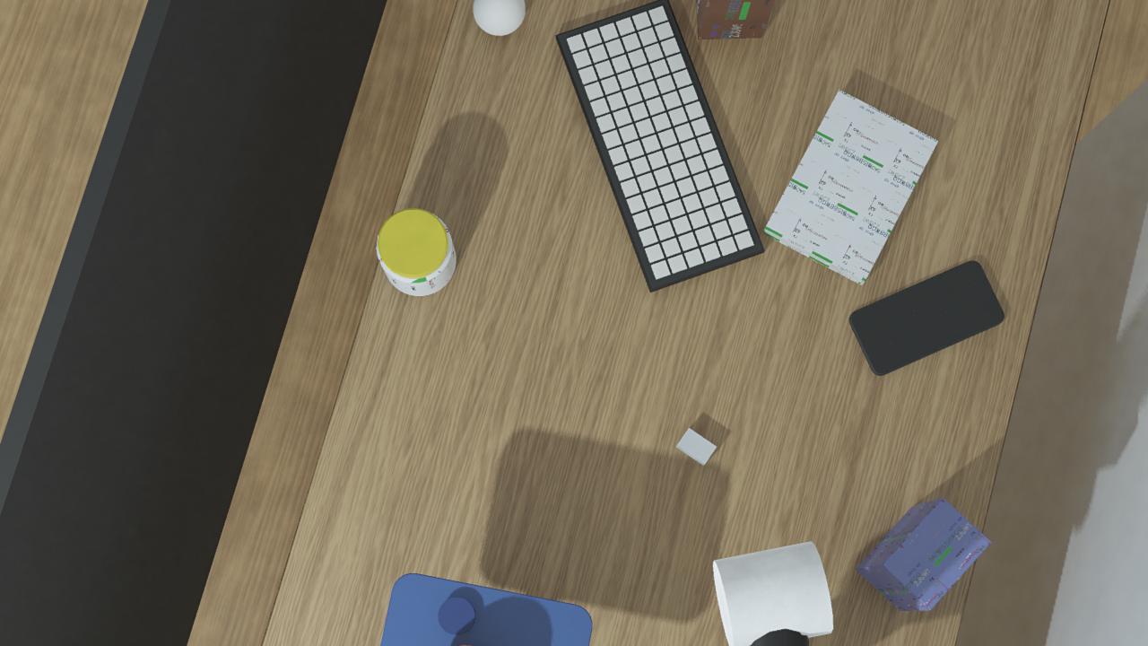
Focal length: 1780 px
The keyboard located at (659, 144) is how far from the camera? Reply in plain English. The distance between the lens and the keyboard located at (659, 144) is 1.92 m.
At what distance from the camera does the jar located at (416, 251) appear? Reply in plain English. The jar located at (416, 251) is at a depth of 1.81 m.
Tell me if the book located at (850, 187) is nearer to the camera than 0.8 m. (Y/N) N.
Checking: how far is the spot at pixel (868, 30) from my camera right now? Reply in plain English. Measured from the camera, the spot at pixel (868, 30) is 1.96 m away.
Now find how far the jar located at (416, 251) is from the spot at pixel (525, 555). Reply in plain English. The distance of the spot at pixel (525, 555) from the jar located at (416, 251) is about 0.34 m.
